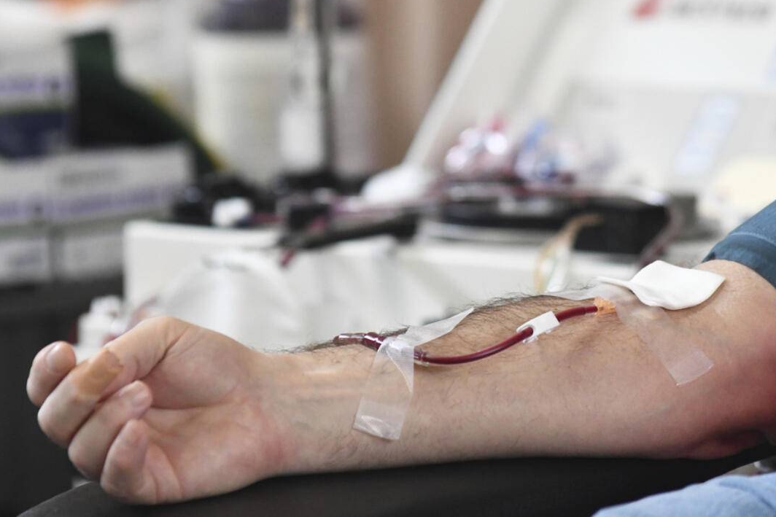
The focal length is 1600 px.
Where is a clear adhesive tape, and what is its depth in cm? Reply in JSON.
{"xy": [652, 331], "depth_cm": 74.7}
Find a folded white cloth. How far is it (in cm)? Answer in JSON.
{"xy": [670, 285], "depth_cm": 76.2}
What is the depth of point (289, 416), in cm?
70.0
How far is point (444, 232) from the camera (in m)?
1.023
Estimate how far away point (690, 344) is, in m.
0.744
